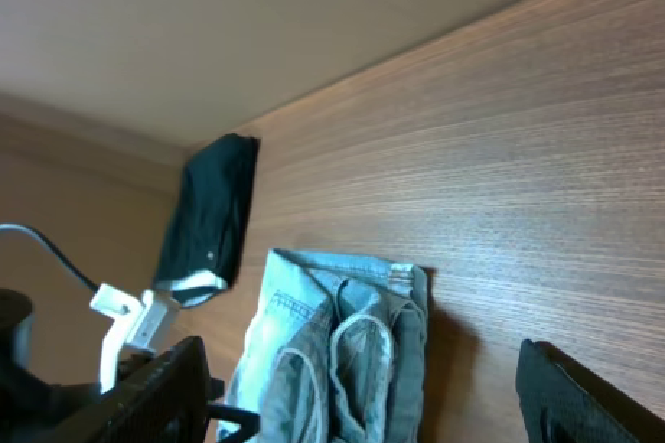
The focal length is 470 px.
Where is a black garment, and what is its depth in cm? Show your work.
Pixel: (202, 243)
Edges: (188, 306), (230, 135)
Size in the image = √((230 - 188)² + (306 - 135)²) = 176 px
True size ≈ 29.7 cm
Distance from the camera = focal length × true size / size in the image = 470 × 29.7 / 176 = 79.3 cm
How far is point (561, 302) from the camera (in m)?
0.30
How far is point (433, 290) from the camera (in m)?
0.39
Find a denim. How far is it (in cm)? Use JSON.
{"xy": [331, 365], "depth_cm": 36.7}
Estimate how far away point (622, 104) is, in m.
0.30
